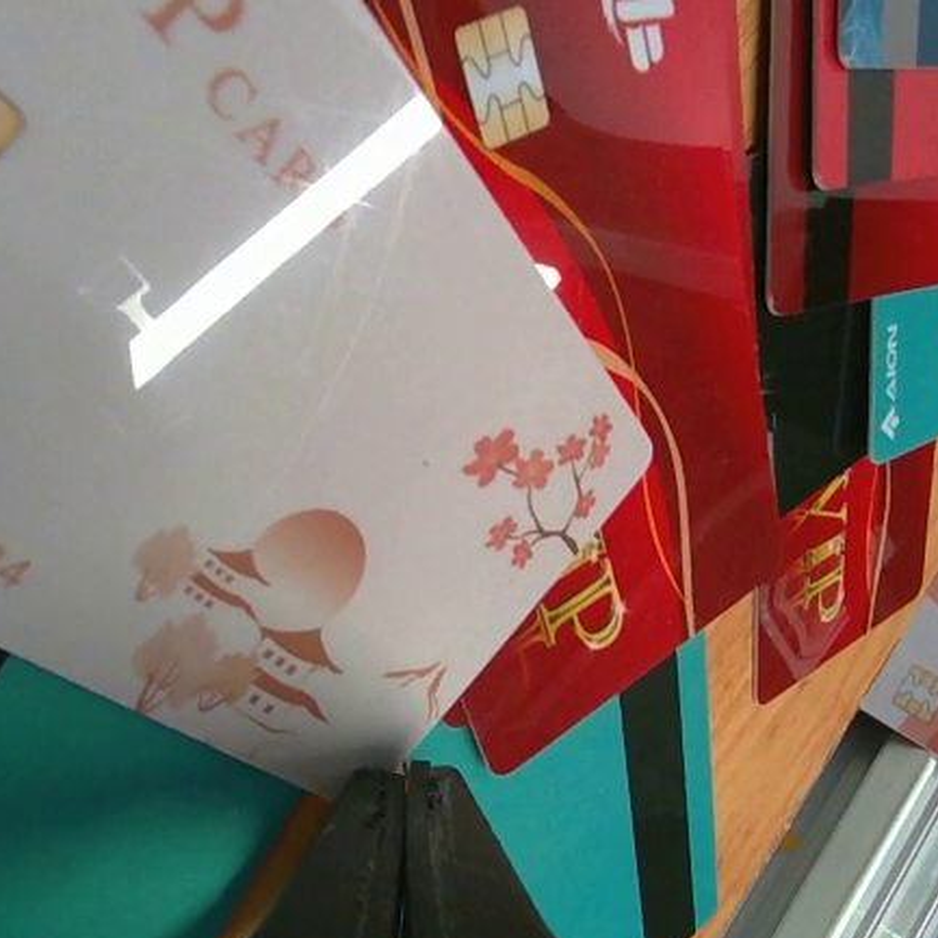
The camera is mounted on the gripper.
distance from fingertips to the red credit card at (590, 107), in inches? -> 3.1 in from the fingertips.
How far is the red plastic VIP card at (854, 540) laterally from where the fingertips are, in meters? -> Estimate: 0.077 m right.
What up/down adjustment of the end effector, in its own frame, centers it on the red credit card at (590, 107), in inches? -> Move the gripper 2.8 in up.
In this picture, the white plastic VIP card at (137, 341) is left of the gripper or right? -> Confirmed: left.
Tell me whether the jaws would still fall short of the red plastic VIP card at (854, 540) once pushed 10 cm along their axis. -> no
